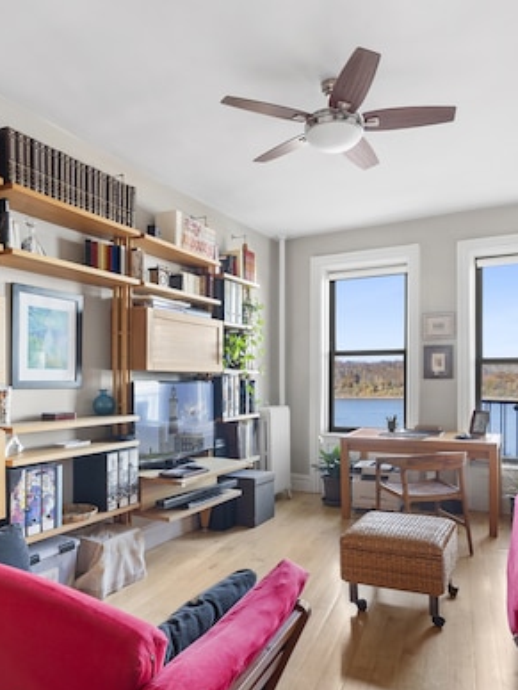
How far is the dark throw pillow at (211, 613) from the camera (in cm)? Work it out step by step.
Edge pixels: (166, 644), (256, 573)
Physical size ≈ 31.0 cm
Apparent size = √((256 - 166)² + (644 - 573)²) = 115 px
Focal length ≈ 480 px
Distance = focal length · physical size / apparent size = 480 · 31.0 / 115 = 129.4 cm
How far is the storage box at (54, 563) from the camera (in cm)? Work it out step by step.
Edge pixels: (61, 534), (61, 584)
Physical size ≈ 26.5 cm
Apparent size = 584 - 534 = 50 px
Distance = focal length · physical size / apparent size = 480 · 26.5 / 50 = 254.4 cm
